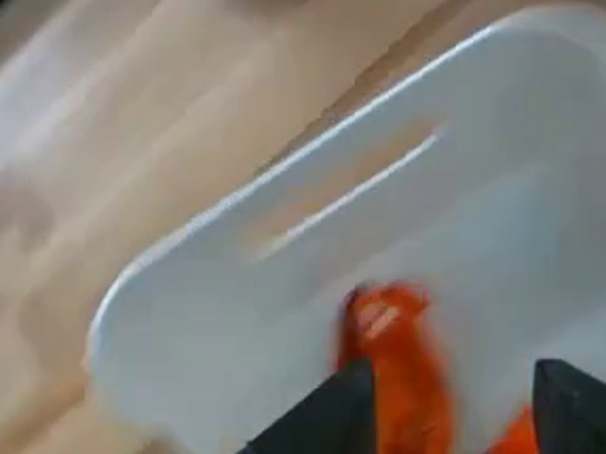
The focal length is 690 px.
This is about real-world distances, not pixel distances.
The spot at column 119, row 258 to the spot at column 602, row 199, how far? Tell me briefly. About 17.3 cm apart.
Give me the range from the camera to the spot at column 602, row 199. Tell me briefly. Around 20.3 cm.
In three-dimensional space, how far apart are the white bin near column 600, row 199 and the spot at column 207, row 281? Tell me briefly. Looks like 12.1 cm.
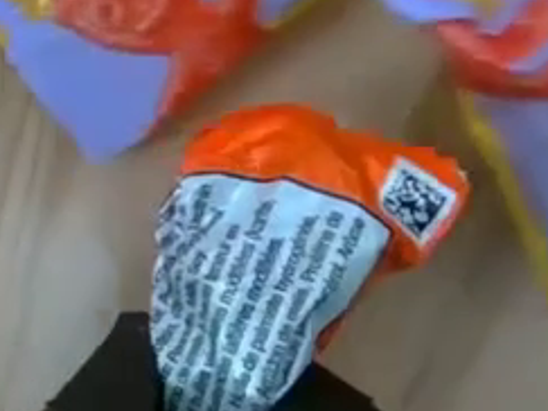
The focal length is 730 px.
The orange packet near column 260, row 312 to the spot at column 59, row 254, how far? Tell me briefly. About 5.0 cm apart.
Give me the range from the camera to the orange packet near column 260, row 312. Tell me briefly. Around 8.1 cm.
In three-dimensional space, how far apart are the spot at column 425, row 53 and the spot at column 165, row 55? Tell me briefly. Looks like 4.0 cm.
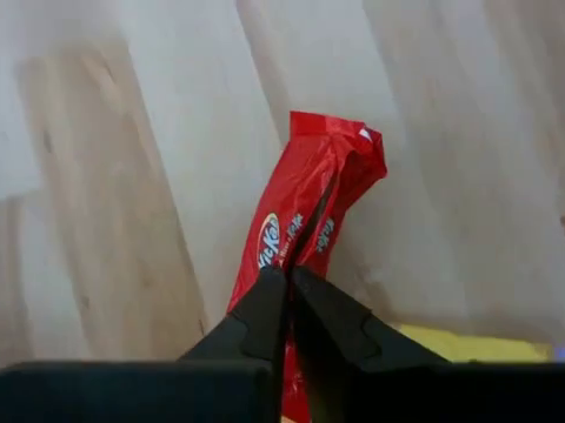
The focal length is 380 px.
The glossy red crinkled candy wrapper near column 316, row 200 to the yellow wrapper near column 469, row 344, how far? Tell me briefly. About 7.9 cm apart.
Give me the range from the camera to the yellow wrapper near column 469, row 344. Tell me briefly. Around 13.4 cm.
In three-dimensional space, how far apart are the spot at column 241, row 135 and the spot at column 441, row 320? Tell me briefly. Looks like 9.9 cm.
